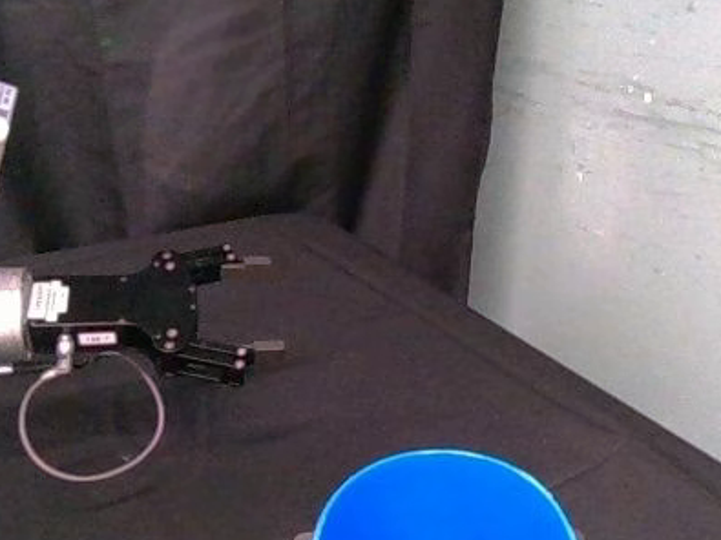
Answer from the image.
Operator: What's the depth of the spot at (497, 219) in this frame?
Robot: That's 107.4 cm.
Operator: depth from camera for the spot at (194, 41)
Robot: The depth is 82.4 cm.
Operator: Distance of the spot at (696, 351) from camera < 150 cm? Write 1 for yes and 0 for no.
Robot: 1
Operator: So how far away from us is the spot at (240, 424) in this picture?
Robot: Roughly 53.7 cm.
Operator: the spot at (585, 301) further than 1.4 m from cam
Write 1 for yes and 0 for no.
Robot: 0
